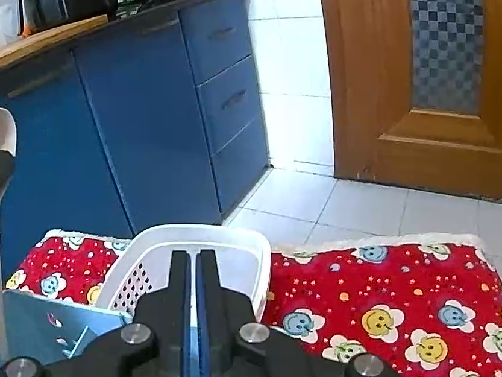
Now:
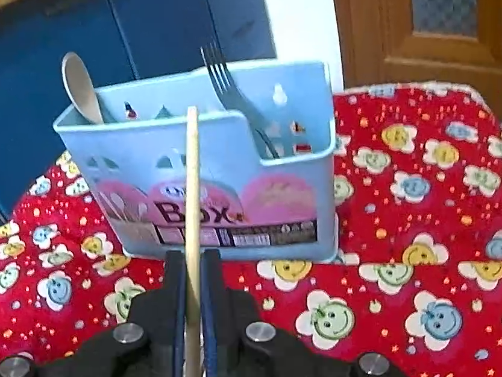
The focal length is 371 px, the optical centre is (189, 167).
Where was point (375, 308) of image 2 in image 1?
out of view
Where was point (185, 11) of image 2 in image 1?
[167, 86]
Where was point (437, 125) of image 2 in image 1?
[430, 305]
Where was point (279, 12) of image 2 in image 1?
[271, 81]
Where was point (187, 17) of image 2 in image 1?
[169, 92]
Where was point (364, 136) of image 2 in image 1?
[344, 316]
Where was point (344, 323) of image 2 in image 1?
out of view
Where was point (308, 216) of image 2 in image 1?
out of view
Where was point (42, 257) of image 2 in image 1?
out of view
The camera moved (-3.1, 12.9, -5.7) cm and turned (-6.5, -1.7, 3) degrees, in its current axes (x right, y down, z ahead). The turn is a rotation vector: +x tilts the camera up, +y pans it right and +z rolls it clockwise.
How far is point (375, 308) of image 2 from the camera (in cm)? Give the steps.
Match in image 1: out of view, so can't triangulate
Depth ≈ 20.5 cm
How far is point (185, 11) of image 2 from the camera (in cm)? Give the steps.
Match in image 1: (167, 86)
Lens distortion: too large to triangulate
Depth ≈ 101.5 cm
